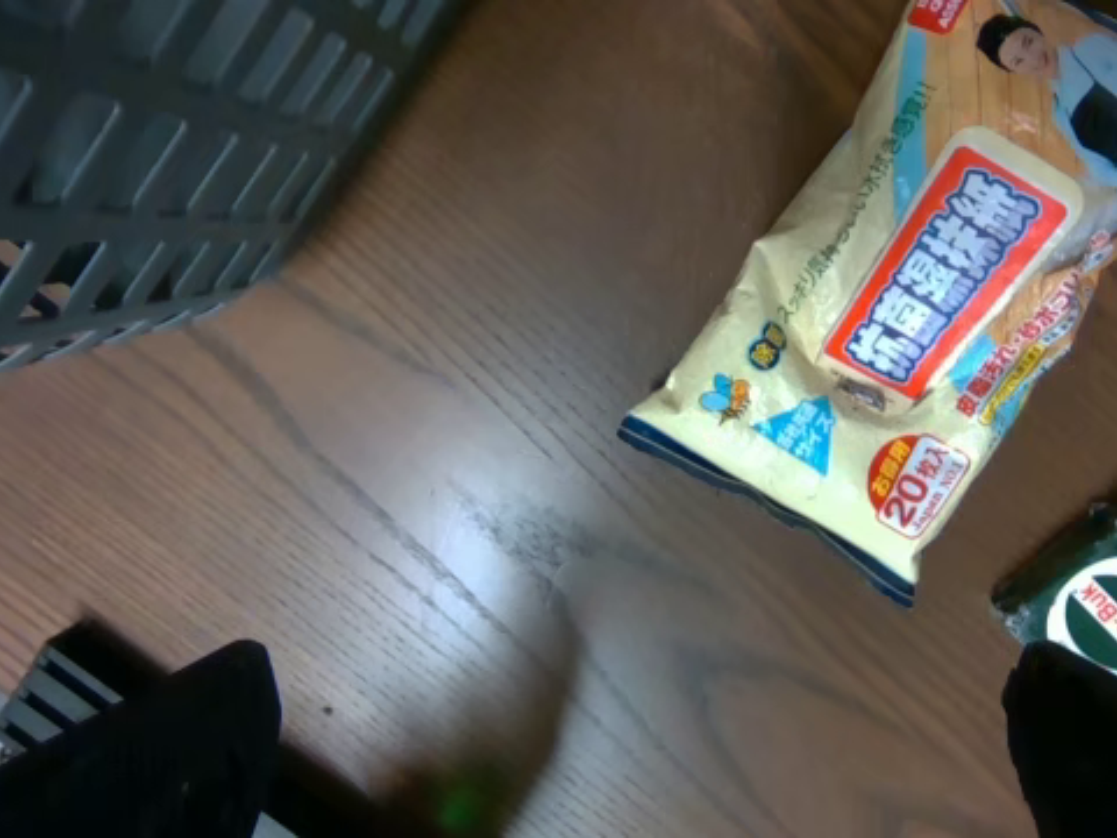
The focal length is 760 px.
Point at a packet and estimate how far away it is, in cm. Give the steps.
Pixel: (838, 403)
Endpoints: (808, 181), (1061, 355)
Size in the image = √((1061 - 808)² + (355 - 181)²) = 307 px
Real size ≈ 11.0 cm
Depth = focal length · real size / size in the image = 760 · 11.0 / 307 = 27.2 cm
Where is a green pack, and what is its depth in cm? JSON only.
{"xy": [1101, 597], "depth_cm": 29.3}
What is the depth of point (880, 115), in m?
0.259
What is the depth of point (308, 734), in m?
0.360
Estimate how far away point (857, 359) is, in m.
0.278
